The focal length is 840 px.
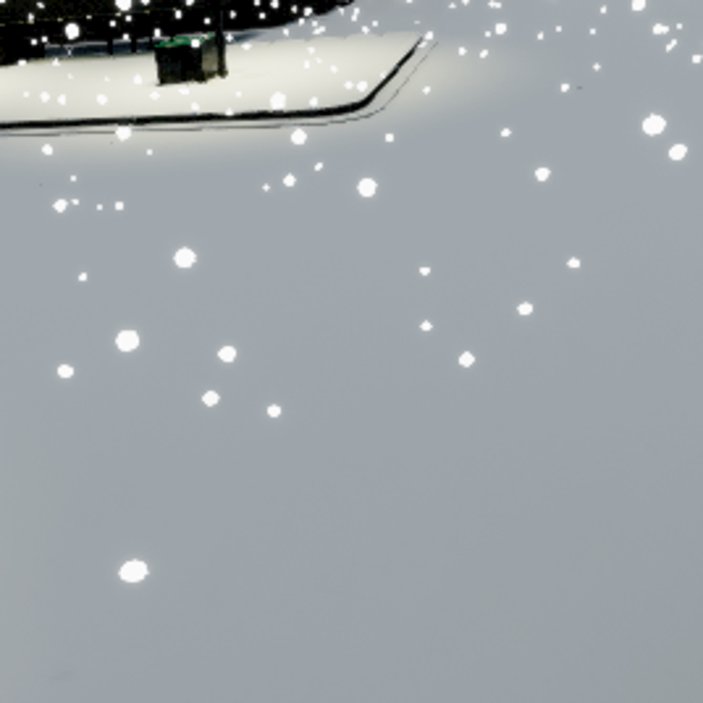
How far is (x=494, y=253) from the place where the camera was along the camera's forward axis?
11.7 metres

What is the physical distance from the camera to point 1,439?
25.6 ft

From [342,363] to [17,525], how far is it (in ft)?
12.6

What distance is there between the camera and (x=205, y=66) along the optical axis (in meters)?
23.5

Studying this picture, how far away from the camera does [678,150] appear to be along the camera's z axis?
744 centimetres

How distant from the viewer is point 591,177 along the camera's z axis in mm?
14439

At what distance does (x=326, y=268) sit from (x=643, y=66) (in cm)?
1361

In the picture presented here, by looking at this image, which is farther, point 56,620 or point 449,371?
point 449,371

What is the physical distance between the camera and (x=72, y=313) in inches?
414

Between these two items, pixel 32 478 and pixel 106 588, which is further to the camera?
pixel 32 478

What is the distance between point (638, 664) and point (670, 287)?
600cm

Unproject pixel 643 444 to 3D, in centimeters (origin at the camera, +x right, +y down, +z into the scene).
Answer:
(236, 84, 757)

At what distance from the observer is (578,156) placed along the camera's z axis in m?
15.5

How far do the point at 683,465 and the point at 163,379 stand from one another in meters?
4.92

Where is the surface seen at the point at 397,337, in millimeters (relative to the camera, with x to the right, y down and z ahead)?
(419, -107, 9564)

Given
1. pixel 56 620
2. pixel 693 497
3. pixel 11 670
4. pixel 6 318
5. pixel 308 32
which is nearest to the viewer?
pixel 11 670

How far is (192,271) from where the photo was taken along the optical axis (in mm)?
11632

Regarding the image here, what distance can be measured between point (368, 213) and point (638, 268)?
13.6 ft

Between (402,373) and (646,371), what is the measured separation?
2.27 meters

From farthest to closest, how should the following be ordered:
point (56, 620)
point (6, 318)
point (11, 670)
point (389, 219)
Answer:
point (389, 219), point (6, 318), point (56, 620), point (11, 670)

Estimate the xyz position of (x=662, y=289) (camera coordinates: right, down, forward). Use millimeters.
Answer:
(3374, -613, 10434)

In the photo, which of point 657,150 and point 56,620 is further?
point 657,150

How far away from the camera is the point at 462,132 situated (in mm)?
17580
